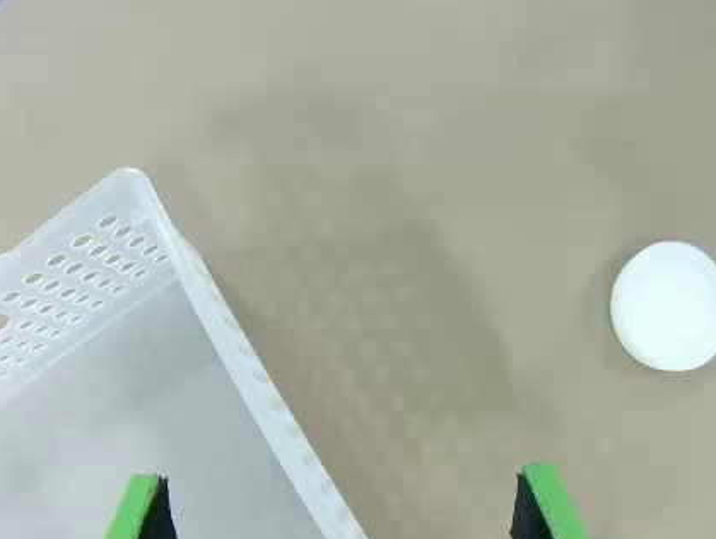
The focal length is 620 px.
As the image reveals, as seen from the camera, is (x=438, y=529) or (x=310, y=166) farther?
(x=310, y=166)

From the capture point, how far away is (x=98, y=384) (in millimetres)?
254

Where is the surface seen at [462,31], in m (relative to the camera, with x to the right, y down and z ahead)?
(0.049, -0.112, 0.274)

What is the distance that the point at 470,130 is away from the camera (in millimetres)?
264

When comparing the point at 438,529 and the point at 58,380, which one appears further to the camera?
the point at 58,380

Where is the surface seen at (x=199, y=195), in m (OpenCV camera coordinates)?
(-0.070, -0.033, 0.267)

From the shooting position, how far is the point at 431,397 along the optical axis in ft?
0.800

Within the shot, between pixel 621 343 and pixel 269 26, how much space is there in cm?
21.5

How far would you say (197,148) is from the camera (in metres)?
0.272

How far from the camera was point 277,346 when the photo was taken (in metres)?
0.252

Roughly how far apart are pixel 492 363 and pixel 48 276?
17.5cm

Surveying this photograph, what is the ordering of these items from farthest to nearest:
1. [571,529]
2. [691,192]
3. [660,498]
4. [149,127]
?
[149,127]
[691,192]
[660,498]
[571,529]

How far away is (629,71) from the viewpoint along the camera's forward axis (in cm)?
26.5

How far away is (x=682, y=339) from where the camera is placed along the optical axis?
9.13 inches

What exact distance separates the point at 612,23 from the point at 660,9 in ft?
0.102

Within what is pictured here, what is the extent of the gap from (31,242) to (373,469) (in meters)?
0.156

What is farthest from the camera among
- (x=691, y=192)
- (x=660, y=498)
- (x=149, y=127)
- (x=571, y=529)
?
(x=149, y=127)

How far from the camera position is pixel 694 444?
231mm

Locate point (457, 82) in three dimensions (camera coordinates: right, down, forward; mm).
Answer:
(45, -84, 269)

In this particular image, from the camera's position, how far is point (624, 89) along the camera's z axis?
26.3 centimetres

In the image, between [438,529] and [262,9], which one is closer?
[438,529]

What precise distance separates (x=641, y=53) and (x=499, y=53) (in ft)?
0.234

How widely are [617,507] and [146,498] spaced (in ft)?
0.641
